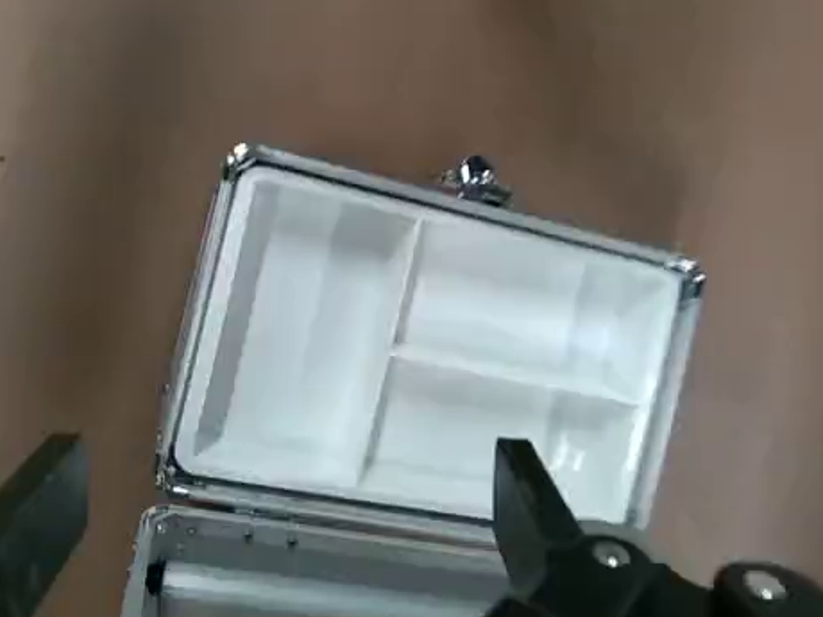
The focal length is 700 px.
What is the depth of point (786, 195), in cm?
50.2
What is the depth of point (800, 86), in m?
0.502
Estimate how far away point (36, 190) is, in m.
0.400
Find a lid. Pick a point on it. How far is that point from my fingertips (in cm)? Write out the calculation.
Where the fingertips would meet: pixel (293, 447), depth ~ 15.6 cm
Lid: pixel (381, 328), depth ~ 35.3 cm
Ahead = object depth - fingertip depth = 35.3 - 15.6 = 19.7 cm
Right of the fingertips ~ 3.4 cm
Down from the fingertips ~ 0.3 cm
Straight-line distance = sqrt(ahead**2 + right**2 + down**2) = sqrt(19.7**2 + 3.4**2 + 0.3**2) = 20.0 cm
